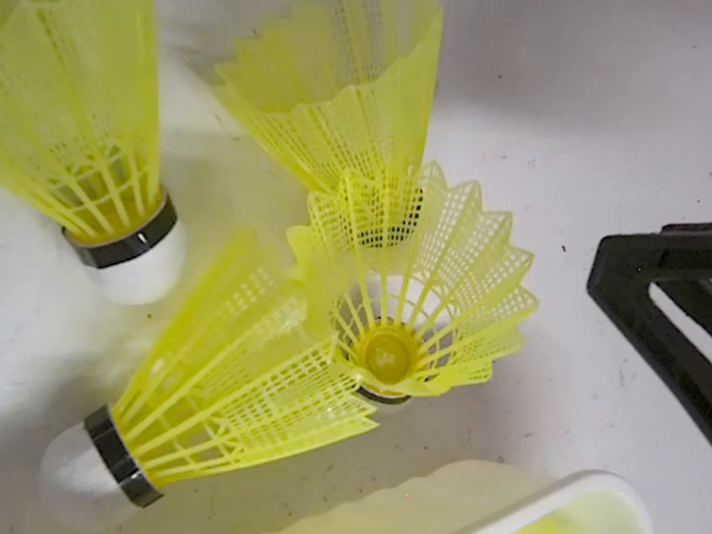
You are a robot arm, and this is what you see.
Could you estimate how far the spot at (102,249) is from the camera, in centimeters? 17.4
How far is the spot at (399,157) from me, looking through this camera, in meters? 0.200
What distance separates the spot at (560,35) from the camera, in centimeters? 30.4
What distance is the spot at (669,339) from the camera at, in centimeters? 17.0
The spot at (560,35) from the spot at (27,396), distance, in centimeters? 23.3
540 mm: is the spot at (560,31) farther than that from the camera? No
